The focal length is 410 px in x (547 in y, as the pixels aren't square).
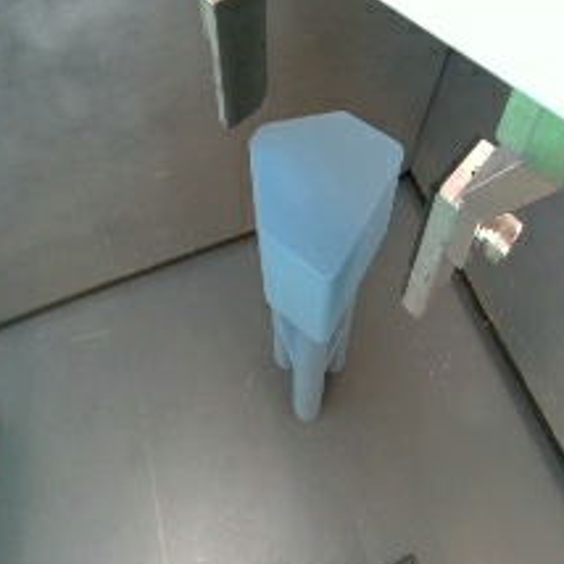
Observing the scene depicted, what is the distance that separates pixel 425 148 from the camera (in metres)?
0.349

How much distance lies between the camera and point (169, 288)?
32.7 cm

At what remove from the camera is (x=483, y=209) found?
0.325 ft

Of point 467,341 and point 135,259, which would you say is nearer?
point 467,341

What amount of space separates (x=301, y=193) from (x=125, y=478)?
19.3cm

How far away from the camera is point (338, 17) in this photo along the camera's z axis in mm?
318

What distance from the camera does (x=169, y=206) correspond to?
0.320 m

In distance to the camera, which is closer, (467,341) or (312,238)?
(312,238)

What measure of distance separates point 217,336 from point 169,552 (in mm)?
110

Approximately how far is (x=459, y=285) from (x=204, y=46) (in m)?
0.238

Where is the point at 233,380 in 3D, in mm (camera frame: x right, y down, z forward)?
(-34, 52, 294)

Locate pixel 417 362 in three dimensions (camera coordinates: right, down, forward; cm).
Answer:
(9.8, 4.3, 29.4)

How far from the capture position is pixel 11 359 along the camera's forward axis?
30.6 cm

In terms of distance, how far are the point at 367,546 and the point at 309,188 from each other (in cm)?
17.3

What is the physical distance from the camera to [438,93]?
0.345m

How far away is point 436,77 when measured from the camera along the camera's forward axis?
1.130 ft

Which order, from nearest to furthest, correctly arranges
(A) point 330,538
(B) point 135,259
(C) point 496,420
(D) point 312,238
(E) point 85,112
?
1. (D) point 312,238
2. (A) point 330,538
3. (C) point 496,420
4. (E) point 85,112
5. (B) point 135,259

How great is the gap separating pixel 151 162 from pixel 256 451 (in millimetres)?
176

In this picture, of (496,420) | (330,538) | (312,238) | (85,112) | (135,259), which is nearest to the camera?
(312,238)

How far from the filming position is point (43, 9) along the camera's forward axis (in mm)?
278

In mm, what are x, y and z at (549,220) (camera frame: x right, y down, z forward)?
(183, -32, 273)

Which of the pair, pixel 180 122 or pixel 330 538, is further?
pixel 180 122

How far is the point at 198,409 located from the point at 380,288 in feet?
0.497
